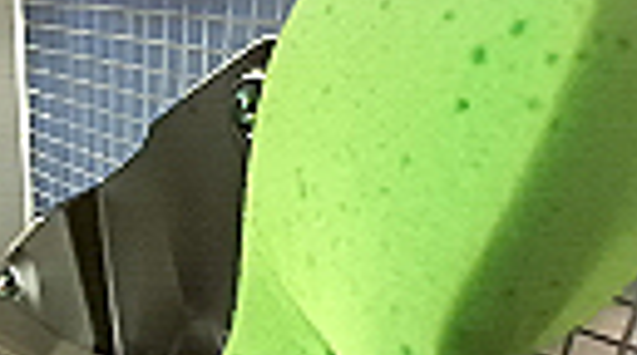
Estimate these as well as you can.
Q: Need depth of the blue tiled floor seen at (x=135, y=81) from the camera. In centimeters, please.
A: 85.1
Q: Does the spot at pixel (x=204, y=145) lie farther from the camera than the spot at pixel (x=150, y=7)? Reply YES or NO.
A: NO
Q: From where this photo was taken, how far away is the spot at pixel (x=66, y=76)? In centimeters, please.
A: 98.8
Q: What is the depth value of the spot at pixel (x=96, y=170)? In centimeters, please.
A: 99.7
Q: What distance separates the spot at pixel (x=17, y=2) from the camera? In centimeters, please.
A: 105.5
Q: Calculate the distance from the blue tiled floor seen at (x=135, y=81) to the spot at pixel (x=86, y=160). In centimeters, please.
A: 28.8
